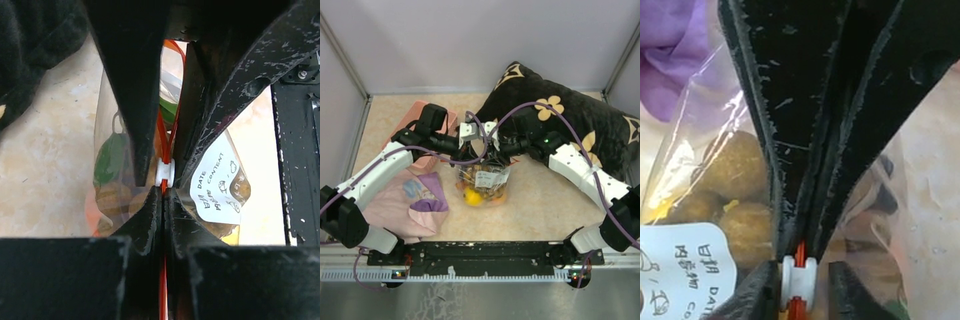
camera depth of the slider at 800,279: 5.2 inches.
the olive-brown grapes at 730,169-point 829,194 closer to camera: Point 829,194.
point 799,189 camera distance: 4.6 inches.
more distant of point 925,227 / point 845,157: Point 925,227.
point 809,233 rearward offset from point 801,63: 1.7 inches.
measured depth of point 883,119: 4.0 inches.
